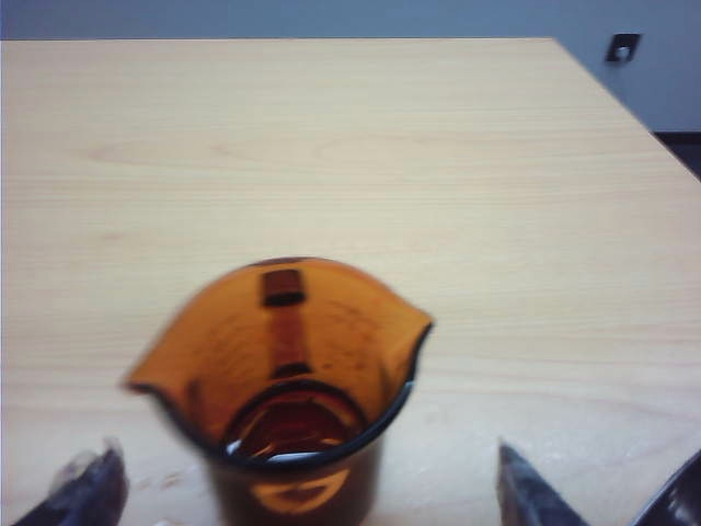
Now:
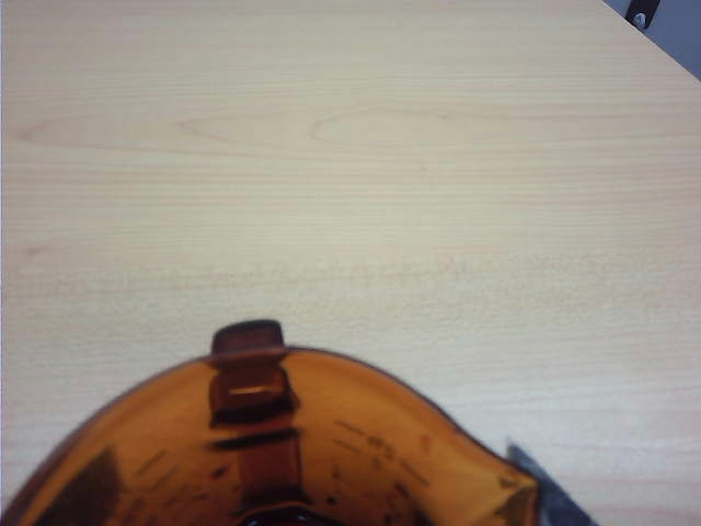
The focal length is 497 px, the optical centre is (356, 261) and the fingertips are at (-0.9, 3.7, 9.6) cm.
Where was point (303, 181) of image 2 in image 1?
[309, 188]
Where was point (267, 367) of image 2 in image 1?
[293, 273]
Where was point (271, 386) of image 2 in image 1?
[292, 287]
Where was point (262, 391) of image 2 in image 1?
[287, 291]
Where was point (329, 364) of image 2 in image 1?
[325, 265]
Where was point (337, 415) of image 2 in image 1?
[329, 297]
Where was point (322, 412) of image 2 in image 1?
[321, 296]
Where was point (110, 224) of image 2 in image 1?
[164, 218]
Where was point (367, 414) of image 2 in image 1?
[346, 292]
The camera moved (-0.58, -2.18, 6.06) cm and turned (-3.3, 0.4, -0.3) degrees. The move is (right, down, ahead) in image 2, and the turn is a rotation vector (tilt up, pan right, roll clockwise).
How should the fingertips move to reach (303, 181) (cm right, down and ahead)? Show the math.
In image 1: (309, 188)
Lens distortion: small
Corrected for the turn = (309, 188) rotated by (3.3, -0.4, 0.3) degrees = (305, 158)
Disparity in y = 158 - 181 = -23 px
Pixels from centre = 158 - 261 = -103 px
Depth = (focal length · move down - pixels from centre · move ahead) / disparity = (497 · (-2.18) - (-103) · 6.06) / (-23) = (-1083.46 - (-624.18)) / (-23) = -459.28 / (-23) = 20.0 cm
Right of the camera = (x - centre x) · depth / focal length = (303 - 356) · 20.0 / 497 = -2.1 cm
Down from the camera = (y - centre y) · depth / focal length = (181 - 261) · 20.0 / 497 = -3.2 cm
From the fingertips = (right, down, depth) - fingertips = (-2.1, -3.2, 20.0) - (-0.9, 3.7, 9.6) = (-1.2, -6.9, 10.4) cm
Would the fingertips close on that exact spot? no
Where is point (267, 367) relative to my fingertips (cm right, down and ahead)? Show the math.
In image 1: (293, 273)
Lens distortion: small
Corrected for the turn = (293, 273) rotated by (3.3, -0.4, 0.3) degrees = (289, 244)
Disparity in y = 244 - 367 = -123 px
Pixels from centre = 244 - 261 = -17 px
Depth = (focal length · move down - pixels from centre · move ahead) / disparity = (497 · (-2.18) - (-17) · 6.06) / (-123) = (-1083.46 - (-103.02)) / (-123) = -980.44 / (-123) = 8.0 cm
Right of the camera = (x - centre x) · depth / focal length = (267 - 356) · 8.0 / 497 = -1.4 cm
Down from the camera = (y - centre y) · depth / focal length = (367 - 261) · 8.0 / 497 = 1.7 cm
From the fingertips = (right, down, depth) - fingertips = (-1.4, 1.7, 8.0) - (-0.9, 3.7, 9.6) = (-0.5, -2.0, -1.6) cm
Would the fingertips close on that exact spot? no
